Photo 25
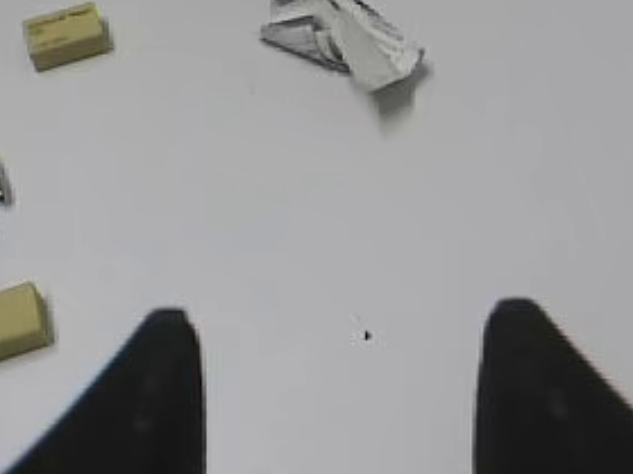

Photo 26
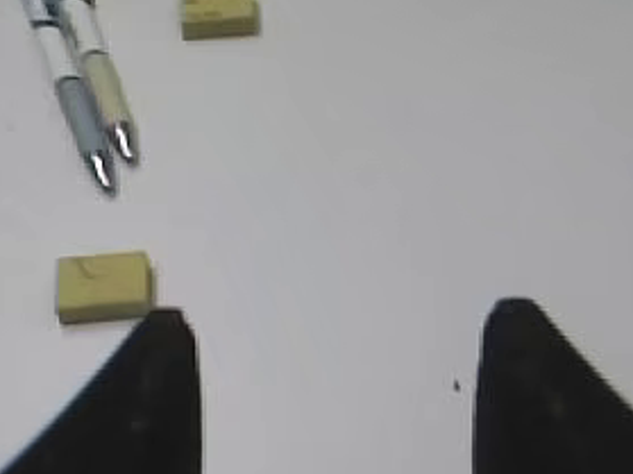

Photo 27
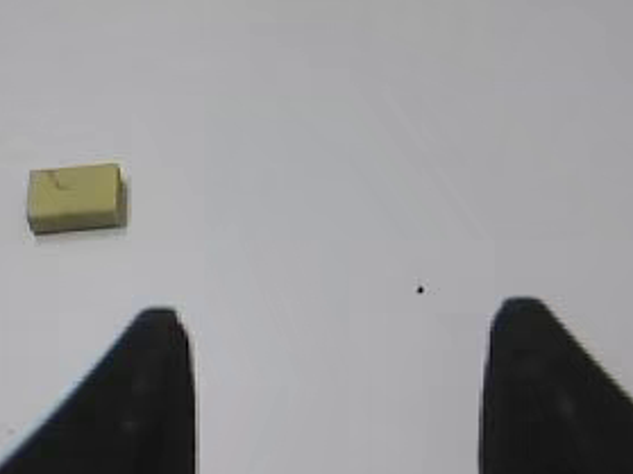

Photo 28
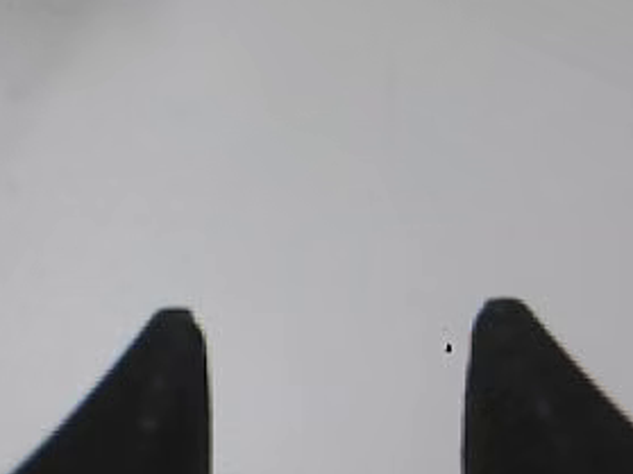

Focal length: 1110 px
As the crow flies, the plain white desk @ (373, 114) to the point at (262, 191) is 5.5 cm.
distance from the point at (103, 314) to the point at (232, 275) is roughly 4.5 cm
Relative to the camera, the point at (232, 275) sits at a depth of 38.7 cm.
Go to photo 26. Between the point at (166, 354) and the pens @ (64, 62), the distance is 35.5 cm.
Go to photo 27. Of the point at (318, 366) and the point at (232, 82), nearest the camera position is the point at (318, 366).
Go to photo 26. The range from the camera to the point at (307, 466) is 36.0 cm.
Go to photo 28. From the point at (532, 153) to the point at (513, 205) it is 2.5 cm.
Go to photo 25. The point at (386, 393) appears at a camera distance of 36.1 cm.
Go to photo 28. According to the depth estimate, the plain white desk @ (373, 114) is 42.5 cm from the camera.
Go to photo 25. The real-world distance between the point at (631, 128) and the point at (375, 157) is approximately 9.5 cm.
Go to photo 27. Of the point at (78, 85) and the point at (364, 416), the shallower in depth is the point at (364, 416).
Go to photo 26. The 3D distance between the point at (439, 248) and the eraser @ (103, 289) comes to 11.8 cm.
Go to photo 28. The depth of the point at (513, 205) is 40.0 cm.
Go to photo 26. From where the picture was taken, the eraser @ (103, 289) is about 38.1 cm away.
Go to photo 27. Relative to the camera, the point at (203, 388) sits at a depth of 36.1 cm.
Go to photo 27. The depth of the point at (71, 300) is 38.0 cm.
